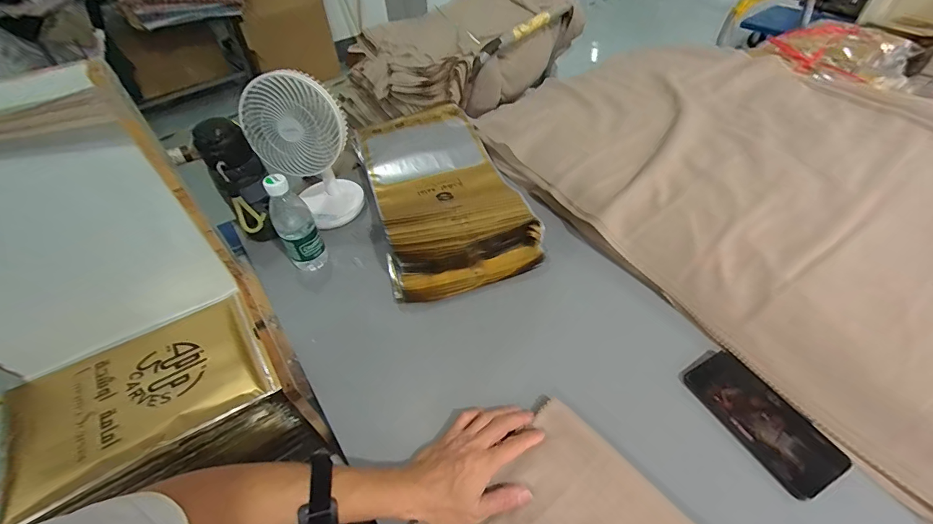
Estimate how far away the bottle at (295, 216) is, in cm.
65.7
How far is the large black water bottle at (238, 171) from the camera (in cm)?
68.4
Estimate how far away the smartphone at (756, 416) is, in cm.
48.6
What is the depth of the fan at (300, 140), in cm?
69.6
